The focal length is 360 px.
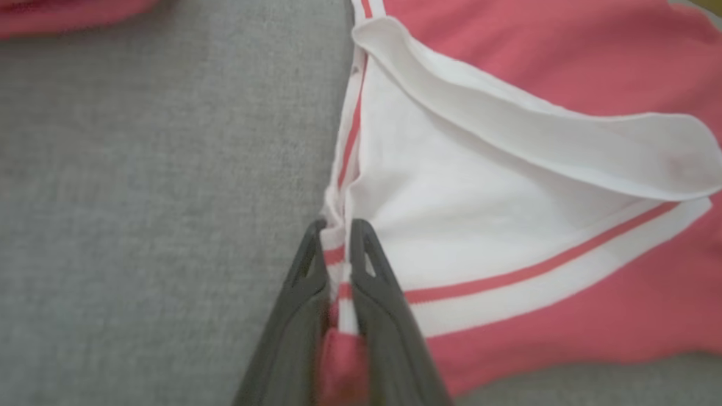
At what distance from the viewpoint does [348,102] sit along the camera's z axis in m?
0.125

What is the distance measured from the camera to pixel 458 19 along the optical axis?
0.158 m

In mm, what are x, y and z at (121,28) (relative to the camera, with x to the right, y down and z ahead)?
(-81, -60, 115)

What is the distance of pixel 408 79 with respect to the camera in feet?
0.429

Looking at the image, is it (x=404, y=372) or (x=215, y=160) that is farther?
(x=215, y=160)

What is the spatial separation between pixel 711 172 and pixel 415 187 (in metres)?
0.106

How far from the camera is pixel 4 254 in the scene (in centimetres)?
8.0

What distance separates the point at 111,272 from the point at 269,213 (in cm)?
4.3

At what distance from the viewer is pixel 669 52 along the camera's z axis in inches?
7.57

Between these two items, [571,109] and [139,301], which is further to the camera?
[571,109]

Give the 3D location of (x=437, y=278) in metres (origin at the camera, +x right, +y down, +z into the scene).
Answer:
(0.022, 0.022, 0.108)

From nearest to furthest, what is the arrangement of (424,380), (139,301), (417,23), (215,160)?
(424,380), (139,301), (215,160), (417,23)

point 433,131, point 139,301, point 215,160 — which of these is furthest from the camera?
point 433,131

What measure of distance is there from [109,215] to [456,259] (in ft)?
0.328

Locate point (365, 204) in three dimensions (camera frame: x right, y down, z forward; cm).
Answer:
(0.1, 0.0, 10.5)

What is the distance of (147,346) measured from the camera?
8.3 centimetres

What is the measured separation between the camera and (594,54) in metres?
0.175

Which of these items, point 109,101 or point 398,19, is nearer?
point 109,101

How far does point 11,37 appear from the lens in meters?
0.101

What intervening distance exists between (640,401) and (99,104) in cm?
20.2

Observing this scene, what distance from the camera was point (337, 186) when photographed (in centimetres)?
10.9

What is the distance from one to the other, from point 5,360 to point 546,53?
21.1cm
